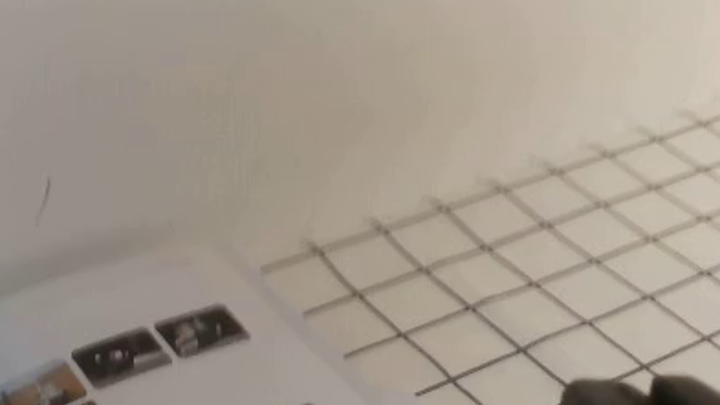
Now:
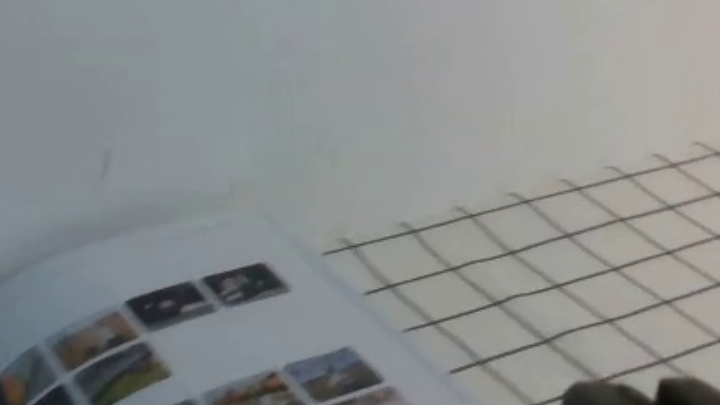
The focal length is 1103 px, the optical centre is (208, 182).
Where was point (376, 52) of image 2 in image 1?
[335, 48]
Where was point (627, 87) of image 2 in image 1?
[607, 59]
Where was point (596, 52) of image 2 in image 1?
[573, 27]
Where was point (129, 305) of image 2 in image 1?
[75, 356]
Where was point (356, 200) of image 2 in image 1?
[319, 202]
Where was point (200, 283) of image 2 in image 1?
[154, 329]
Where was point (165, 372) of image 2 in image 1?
out of view
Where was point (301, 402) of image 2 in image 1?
out of view
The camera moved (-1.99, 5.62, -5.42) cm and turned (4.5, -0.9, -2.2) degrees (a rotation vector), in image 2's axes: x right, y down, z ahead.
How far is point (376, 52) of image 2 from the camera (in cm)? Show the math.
In image 1: (335, 48)
Lens distortion: small
Without the rotation = (335, 48) rotated by (-4.5, 0.9, 2.2) degrees = (355, 140)
Parallax in y = 140 - 52 = 88 px
Pixels from centre = 140 - 182 = -42 px
Depth = (focal length * move down - pixels from centre * move ahead) / parallax = (1103 * 5.62 - (-42) * (-5.42)) / 88 = (6198.86 - 227.64) / 88 = 5971.22 / 88 = 67.9 cm
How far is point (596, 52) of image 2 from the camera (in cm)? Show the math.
In image 1: (573, 27)
Lens distortion: small
Without the rotation = (573, 27) rotated by (-4.5, 0.9, 2.2) degrees = (594, 128)
Parallax in y = 128 - 52 = 76 px
Pixels from centre = 128 - 182 = -54 px
Depth = (focal length * move down - pixels from centre * move ahead) / parallax = (1103 * 5.62 - (-54) * (-5.42)) / 76 = (6198.86 - 292.68) / 76 = 5906.18 / 76 = 77.7 cm
